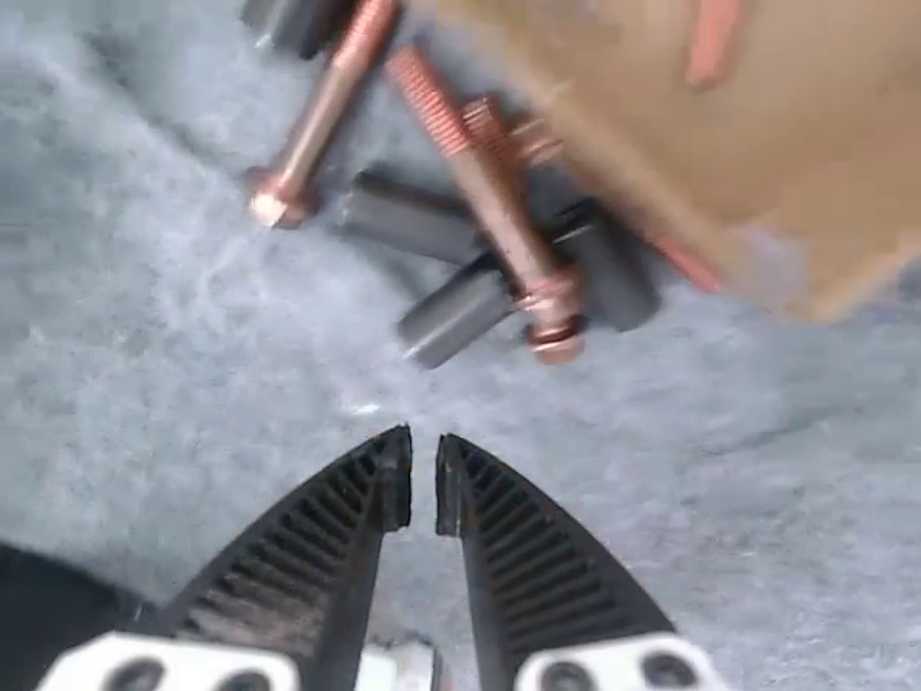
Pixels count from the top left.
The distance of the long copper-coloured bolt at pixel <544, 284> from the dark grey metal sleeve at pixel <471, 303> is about 21 millimeters.
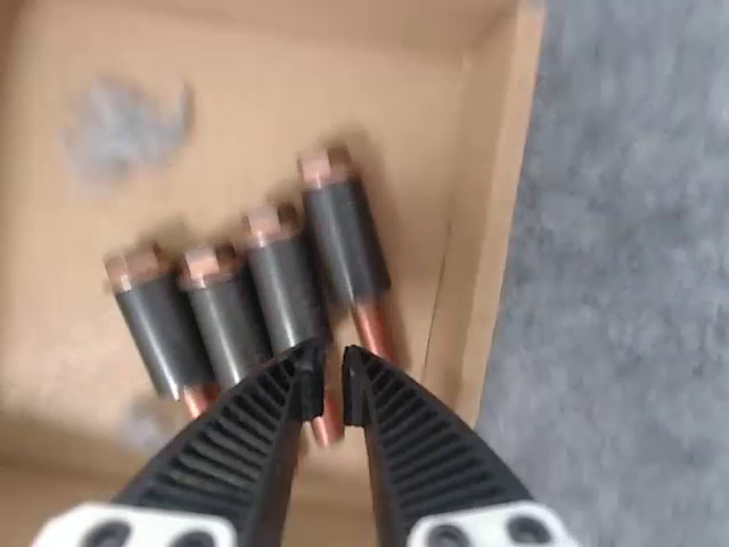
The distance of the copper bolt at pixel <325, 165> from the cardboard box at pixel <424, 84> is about 43 millimeters.
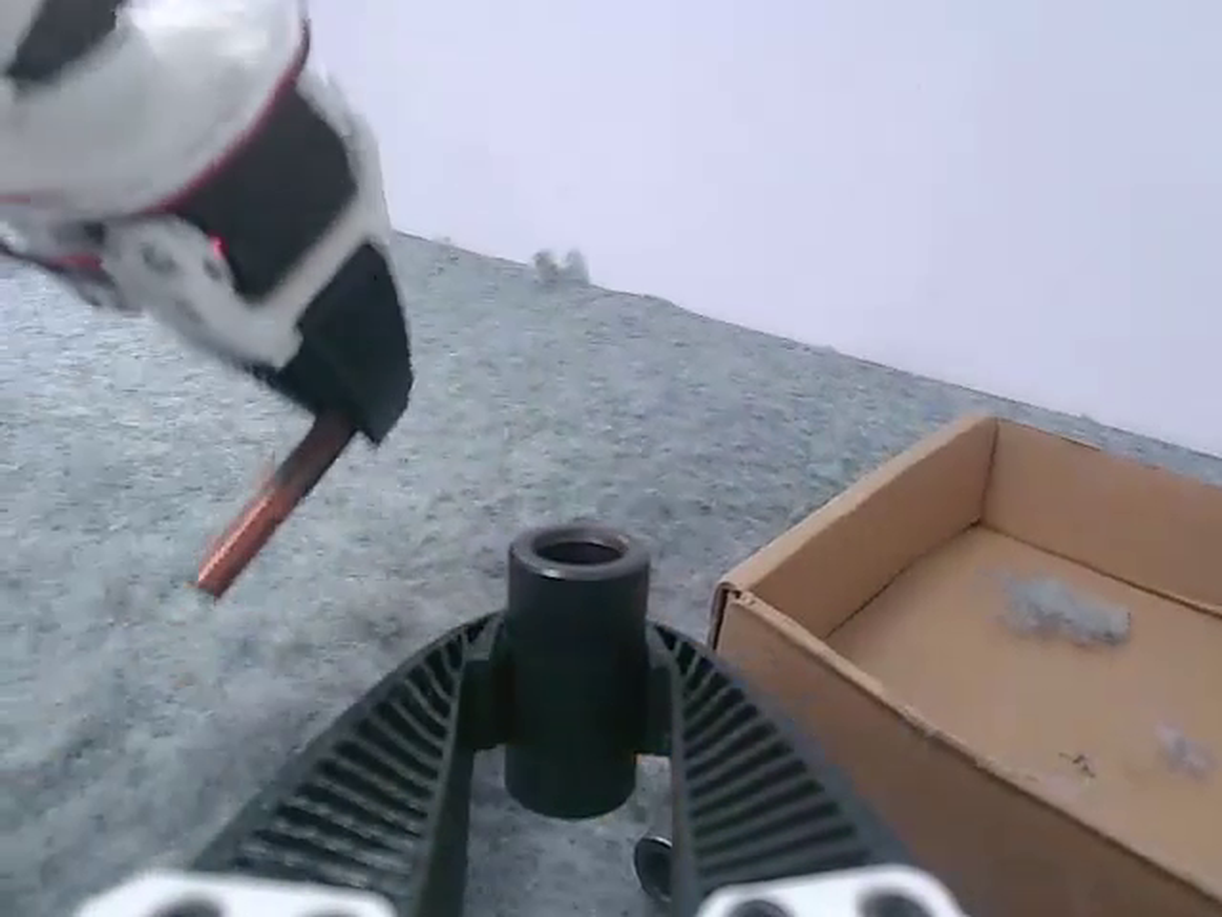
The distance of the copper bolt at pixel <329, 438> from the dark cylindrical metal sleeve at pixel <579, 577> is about 106 millimeters.
